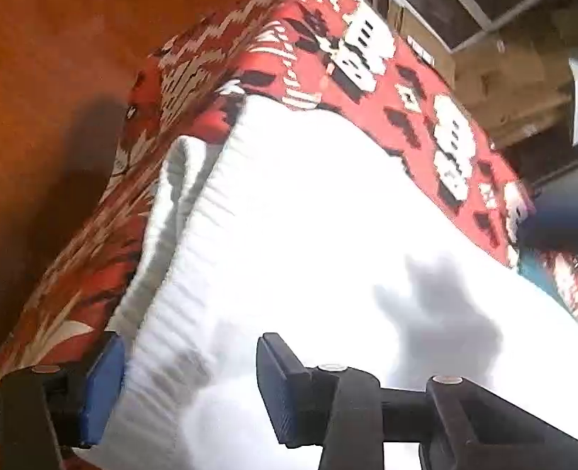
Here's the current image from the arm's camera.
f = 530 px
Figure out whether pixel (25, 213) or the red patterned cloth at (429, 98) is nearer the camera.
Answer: Looking at the red patterned cloth at (429, 98) and pixel (25, 213), the camera sits closer to the red patterned cloth at (429, 98).
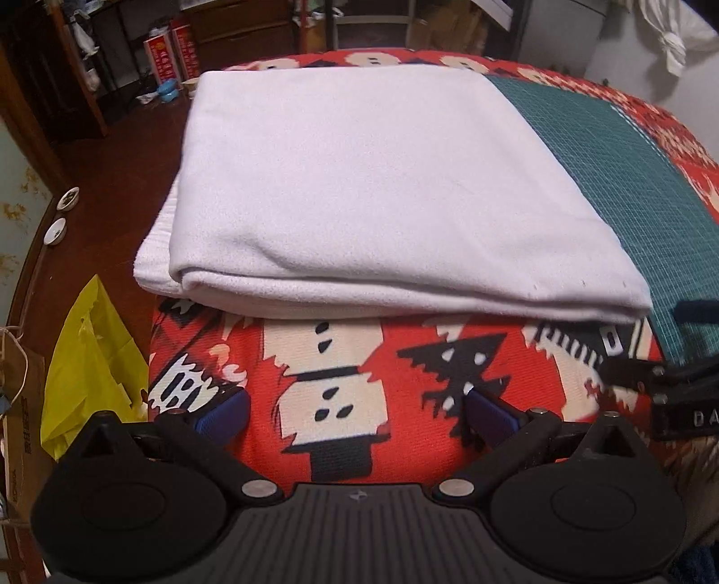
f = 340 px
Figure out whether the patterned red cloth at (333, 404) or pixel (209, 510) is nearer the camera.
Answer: Looking at pixel (209, 510) and the patterned red cloth at (333, 404), the camera sits closer to pixel (209, 510).
